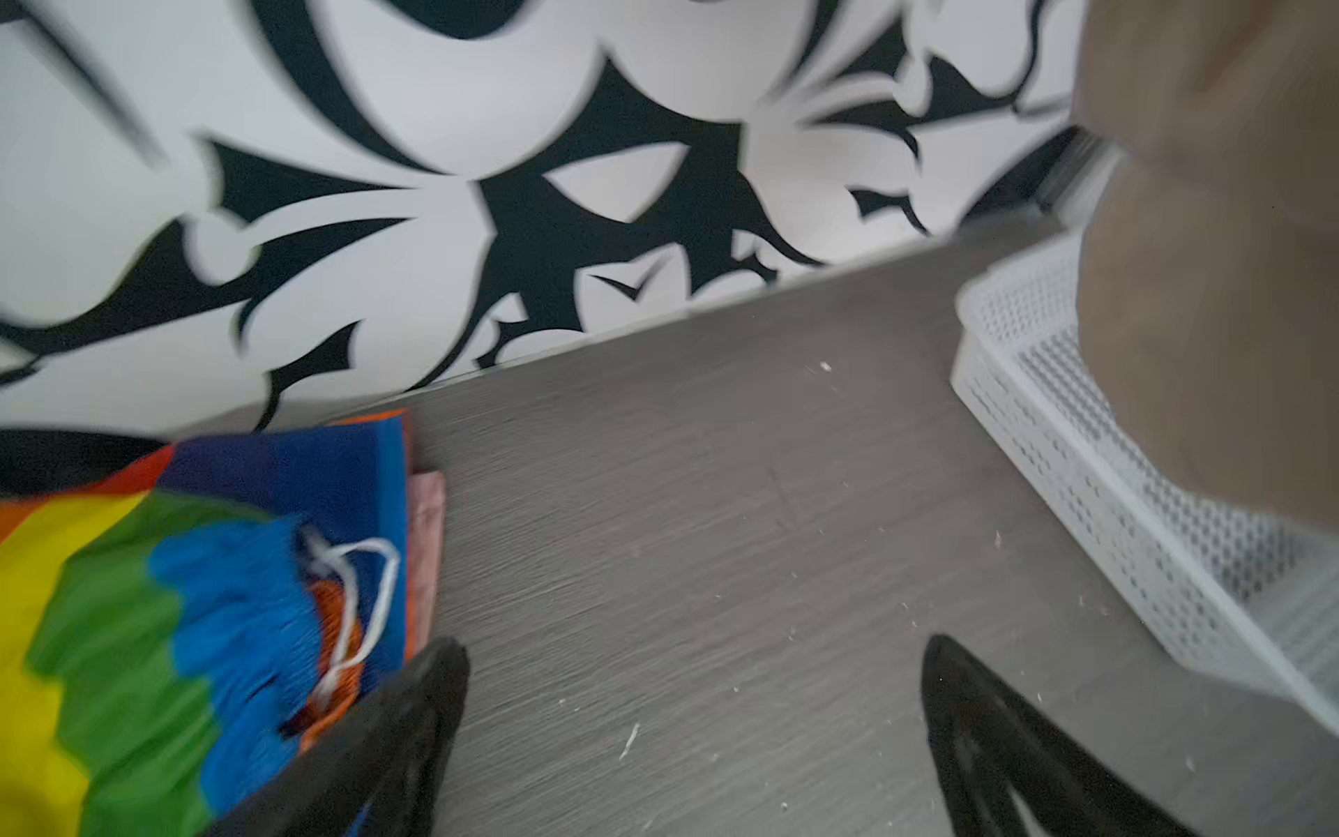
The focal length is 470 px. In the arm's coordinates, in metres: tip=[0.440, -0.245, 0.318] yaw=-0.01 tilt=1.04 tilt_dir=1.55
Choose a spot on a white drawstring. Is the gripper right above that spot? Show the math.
White drawstring: pixel (328, 556)
Spot straight below the gripper: (674, 714)
Gap right in the image ≈ -0.224 m
Gap up in the image ≈ 0.081 m
Image right, in the arm's axes = (cos(yaw), sin(yaw)) = (cos(-0.01), sin(-0.01)) = (1.000, -0.010)
Image up, in the arm's axes = (-sin(yaw), cos(yaw)) = (0.010, 1.000)
Move = gap right × image right + gap up × image up = -0.224 × (1.000, -0.010) + 0.081 × (0.010, 1.000) = (-0.223, 0.083) m
Target = tip + move = (0.440, -0.245) + (-0.223, 0.083) = (0.217, -0.162) m
Distance to move = √((-0.223)² + 0.083²) = 0.238 m
Lined up (within 0.02 m)? 0.238 ≥ 0.02, so no
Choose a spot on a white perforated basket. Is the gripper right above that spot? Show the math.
White perforated basket: pixel (1234, 623)
Spot straight below the gripper: (674, 714)
Gap right in the image ≈ 0.348 m
Gap up in the image ≈ 0.039 m
Image right, in the arm's axes = (cos(yaw), sin(yaw)) = (cos(-0.01), sin(-0.01)) = (1.000, -0.010)
Image up, in the arm's axes = (-sin(yaw), cos(yaw)) = (0.010, 1.000)
Move = gap right × image right + gap up × image up = 0.348 × (1.000, -0.010) + 0.039 × (0.010, 1.000) = (0.348, 0.036) m
Target = tip + move = (0.440, -0.245) + (0.348, 0.036) = (0.788, -0.209) m
Distance to move = √(0.348² + 0.036²) = 0.350 m
Lined up (within 0.02 m)? 0.350 ≥ 0.02, so no
